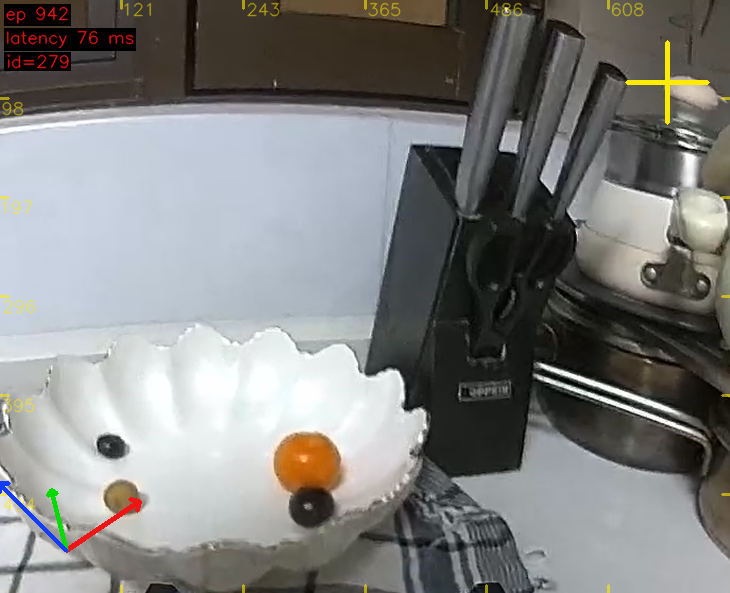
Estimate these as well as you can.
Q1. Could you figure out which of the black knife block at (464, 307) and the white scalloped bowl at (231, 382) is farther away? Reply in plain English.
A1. The white scalloped bowl is the more distant one.

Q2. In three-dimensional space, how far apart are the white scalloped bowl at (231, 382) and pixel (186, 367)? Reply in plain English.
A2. Just about 3.9cm.

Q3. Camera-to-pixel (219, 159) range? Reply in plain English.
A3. It's roughly 54.4cm from the lens.

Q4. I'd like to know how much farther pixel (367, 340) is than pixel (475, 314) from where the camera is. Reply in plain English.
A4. 17.8cm more distance.

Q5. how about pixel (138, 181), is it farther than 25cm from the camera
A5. Yes.

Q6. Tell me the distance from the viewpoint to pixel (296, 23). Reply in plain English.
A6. 59.0cm, roughly.

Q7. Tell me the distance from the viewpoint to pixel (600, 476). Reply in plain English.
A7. Looks like 48.9cm.

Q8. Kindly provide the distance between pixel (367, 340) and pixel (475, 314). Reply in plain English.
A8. I get 19.5cm.

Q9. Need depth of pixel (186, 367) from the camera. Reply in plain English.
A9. Roughly 51.8cm from the viewpoint.

